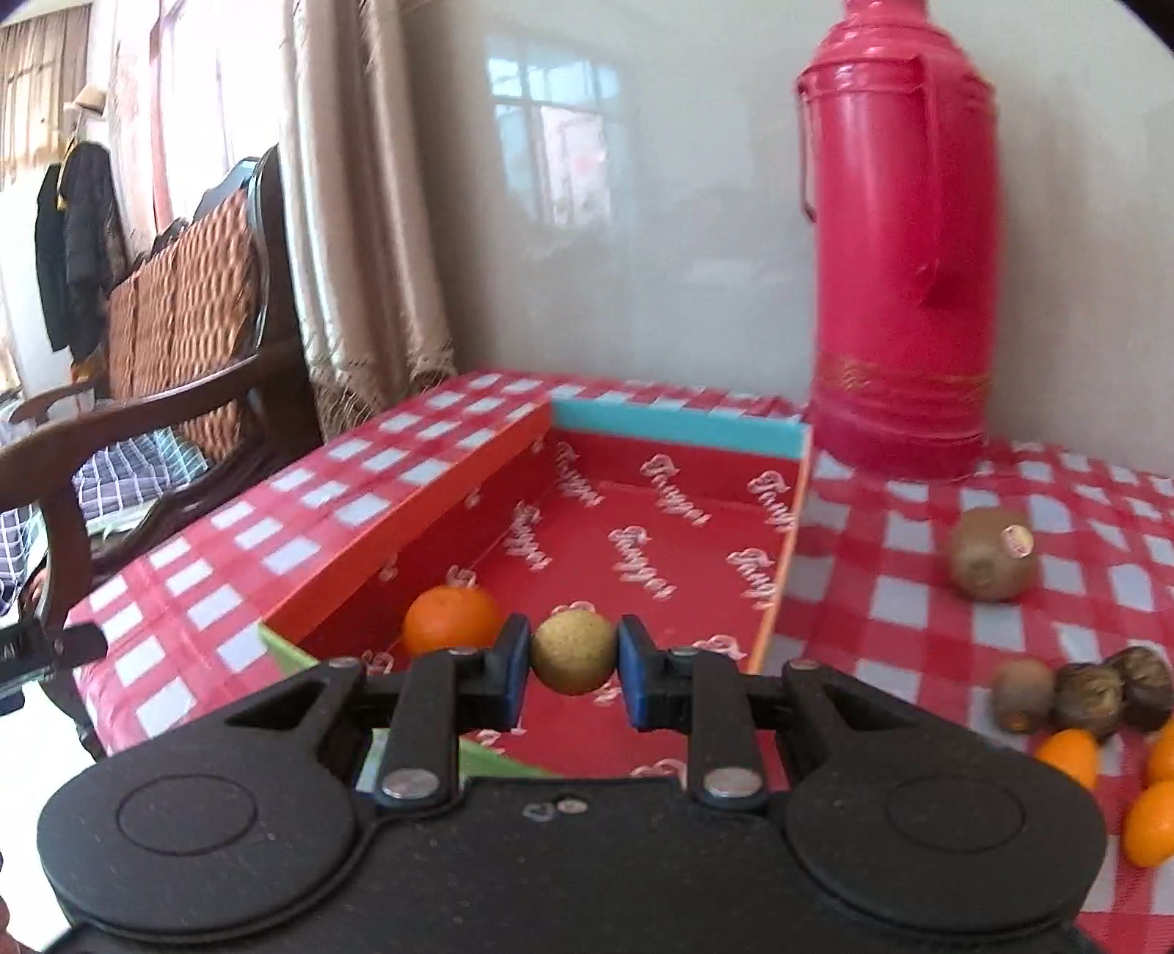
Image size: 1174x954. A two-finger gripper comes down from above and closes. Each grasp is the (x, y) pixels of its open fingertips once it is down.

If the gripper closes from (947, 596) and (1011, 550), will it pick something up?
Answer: Yes

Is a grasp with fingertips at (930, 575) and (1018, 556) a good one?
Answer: Yes

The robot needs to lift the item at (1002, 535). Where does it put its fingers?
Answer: [[919, 542], [1037, 617]]

